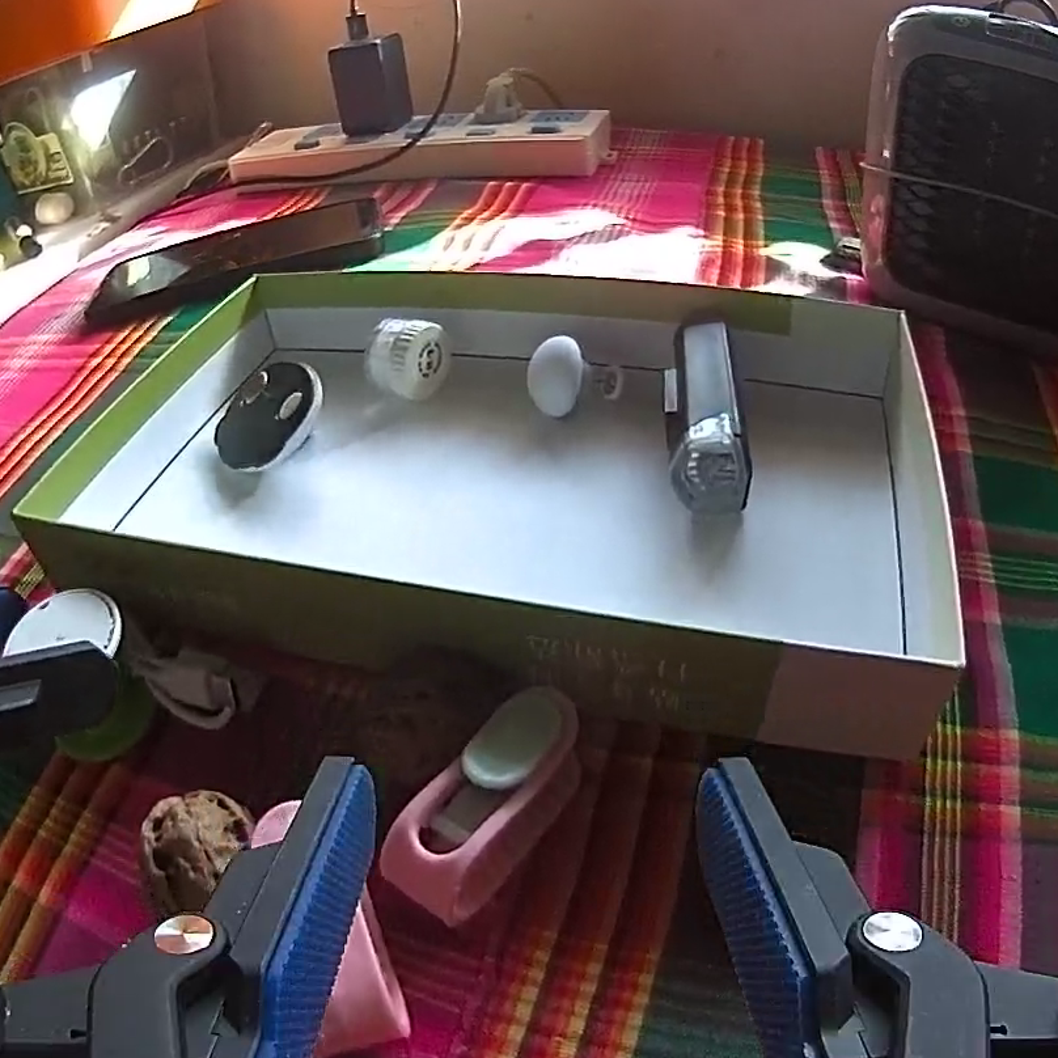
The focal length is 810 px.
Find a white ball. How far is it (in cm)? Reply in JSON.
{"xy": [559, 367], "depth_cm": 24.6}
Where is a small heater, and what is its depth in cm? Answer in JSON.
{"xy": [1010, 160], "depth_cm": 22.9}
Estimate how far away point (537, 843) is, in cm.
16.3
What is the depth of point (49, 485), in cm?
20.9
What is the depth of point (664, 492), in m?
0.232
